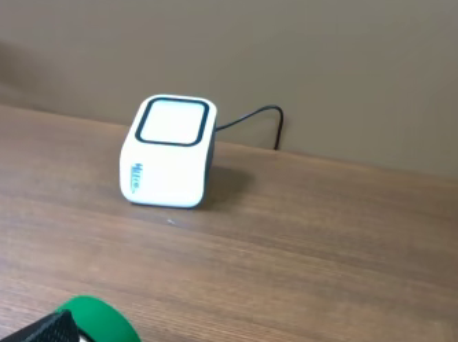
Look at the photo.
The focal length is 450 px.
1. Is the width of the white scanner at (x=167, y=153) above 5 centimetres?
Yes
2. How far from the camera would you say the white scanner at (x=167, y=153) is? No need to be exact. Say it as you would aloud.
Forty-six centimetres
